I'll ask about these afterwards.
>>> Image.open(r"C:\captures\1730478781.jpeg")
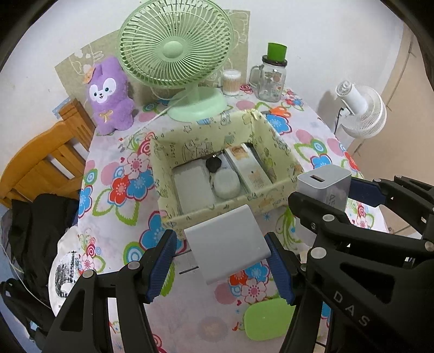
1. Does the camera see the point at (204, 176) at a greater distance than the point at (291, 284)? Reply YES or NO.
YES
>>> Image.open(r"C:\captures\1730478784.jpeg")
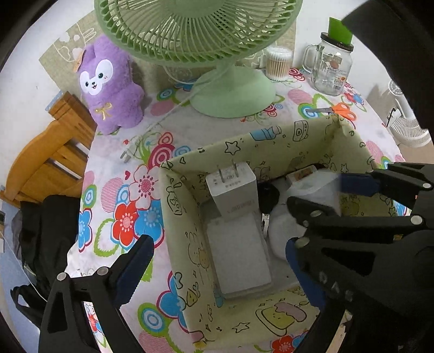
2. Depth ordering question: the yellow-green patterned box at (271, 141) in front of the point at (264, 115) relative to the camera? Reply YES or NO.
YES
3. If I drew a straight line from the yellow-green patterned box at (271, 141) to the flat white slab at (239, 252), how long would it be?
10.7 centimetres
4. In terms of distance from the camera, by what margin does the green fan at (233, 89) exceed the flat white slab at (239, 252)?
11.5 centimetres
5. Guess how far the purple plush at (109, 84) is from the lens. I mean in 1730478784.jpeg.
21.0 centimetres
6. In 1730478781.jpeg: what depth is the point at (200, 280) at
23.4 centimetres
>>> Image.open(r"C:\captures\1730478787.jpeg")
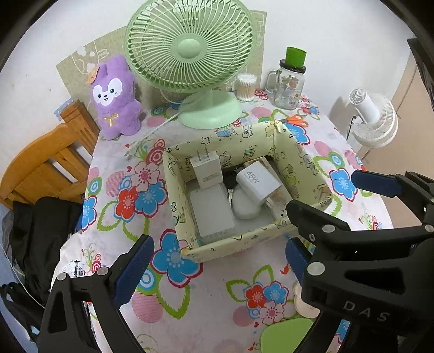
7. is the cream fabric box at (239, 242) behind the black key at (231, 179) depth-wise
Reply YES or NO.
NO
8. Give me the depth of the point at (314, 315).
17.7 centimetres
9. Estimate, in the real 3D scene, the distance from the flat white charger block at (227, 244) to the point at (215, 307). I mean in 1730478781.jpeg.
18.9 centimetres
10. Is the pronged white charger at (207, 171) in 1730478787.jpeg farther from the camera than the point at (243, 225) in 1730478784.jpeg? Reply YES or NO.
YES
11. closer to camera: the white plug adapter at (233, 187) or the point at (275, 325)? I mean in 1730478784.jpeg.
the point at (275, 325)
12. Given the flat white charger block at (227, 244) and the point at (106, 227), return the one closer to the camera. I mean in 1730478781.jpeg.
the flat white charger block at (227, 244)
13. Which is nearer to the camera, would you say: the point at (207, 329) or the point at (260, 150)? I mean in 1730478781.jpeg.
the point at (207, 329)
